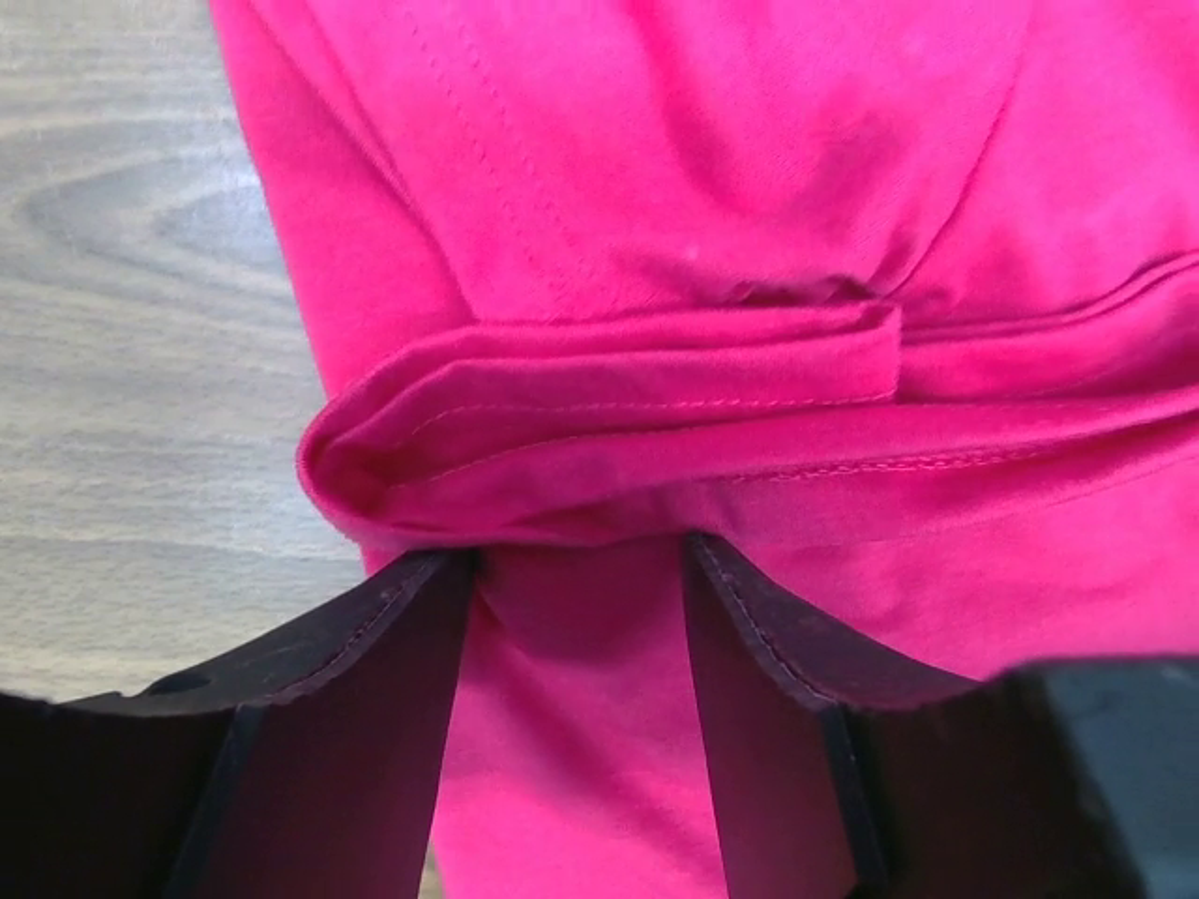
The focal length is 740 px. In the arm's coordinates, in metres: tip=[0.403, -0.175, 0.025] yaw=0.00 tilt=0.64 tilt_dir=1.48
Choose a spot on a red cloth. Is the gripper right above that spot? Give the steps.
Red cloth: pixel (821, 285)
Spot straight below the gripper: (576, 539)
Offset right in the picture ~ 0.041 m
Offset up in the picture ~ 0.050 m
Picture right, in the arm's axes = (cos(yaw), sin(yaw)) = (cos(0.00), sin(0.00)) = (1.000, 0.000)
Picture up, in the arm's axes = (-sin(yaw), cos(yaw)) = (0.000, 1.000)
Move = offset right * picture right + offset up * picture up = 0.041 * (1.000, 0.000) + 0.050 * (0.000, 1.000) = (0.041, 0.050) m
New position = tip + move = (0.403, -0.175) + (0.041, 0.050) = (0.444, -0.125) m
Length of the move = sqrt(0.041**2 + 0.050**2) = 0.065 m
Lined up (within 0.02 m)? 0.065 >= 0.02, so no
